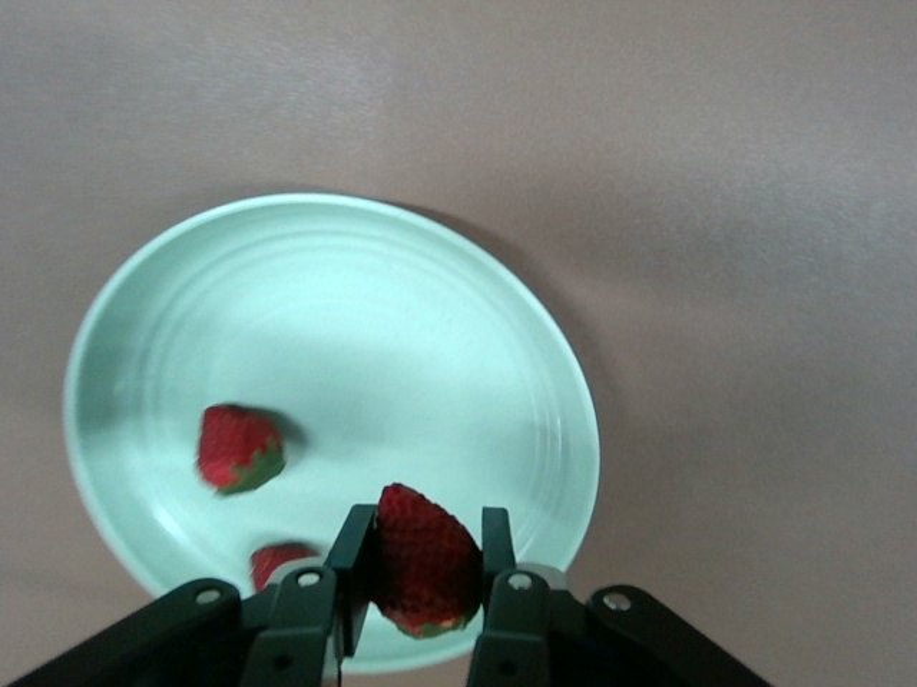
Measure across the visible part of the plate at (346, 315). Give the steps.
True size ~ 18.8 cm
Opposite edges: (65, 413), (579, 367)
Apparent size = sqrt((579 - 65)**2 + (413 - 367)**2) = 516 px
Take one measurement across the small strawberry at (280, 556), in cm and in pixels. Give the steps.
True size ~ 2.5 cm
Opposite edges: (251, 575), (301, 543)
Apparent size = sqrt((301 - 251)**2 + (575 - 543)**2) = 59 px
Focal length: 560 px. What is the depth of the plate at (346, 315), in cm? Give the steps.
Depth = focal length * true size / apparent size = 560 * 18.8 / 516 = 20.4 cm
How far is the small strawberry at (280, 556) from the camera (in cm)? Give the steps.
Depth = focal length * true size / apparent size = 560 * 2.5 / 59 = 23.7 cm
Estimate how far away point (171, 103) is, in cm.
19.3
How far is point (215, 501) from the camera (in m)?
0.24
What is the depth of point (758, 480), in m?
0.23
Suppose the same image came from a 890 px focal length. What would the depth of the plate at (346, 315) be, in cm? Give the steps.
Depth = focal length * true size / apparent size = 890 * 18.8 / 516 = 32.4 cm
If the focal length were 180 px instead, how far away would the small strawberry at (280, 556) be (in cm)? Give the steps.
Depth = focal length * true size / apparent size = 180 * 2.5 / 59 = 7.6 cm
